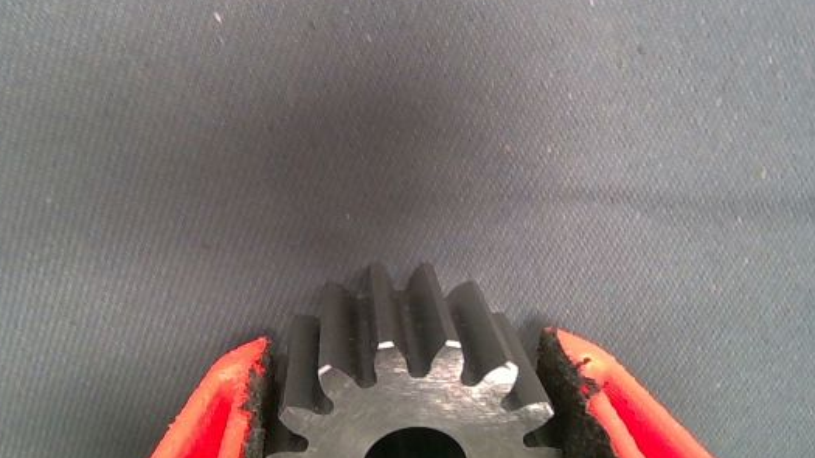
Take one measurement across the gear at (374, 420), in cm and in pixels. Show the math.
True size ~ 3.4 cm
Edges: (281, 420), (545, 420)
Size in the image = 545 - 281 = 264 px
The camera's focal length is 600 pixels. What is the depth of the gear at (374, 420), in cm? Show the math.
Distance = focal length * true size / size in the image = 600 * 3.4 / 264 = 7.7 cm
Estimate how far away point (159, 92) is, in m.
0.082
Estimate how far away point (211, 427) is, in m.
0.076
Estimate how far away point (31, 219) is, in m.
0.087
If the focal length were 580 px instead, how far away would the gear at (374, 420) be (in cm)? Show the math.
Distance = focal length * true size / size in the image = 580 * 3.4 / 264 = 7.5 cm
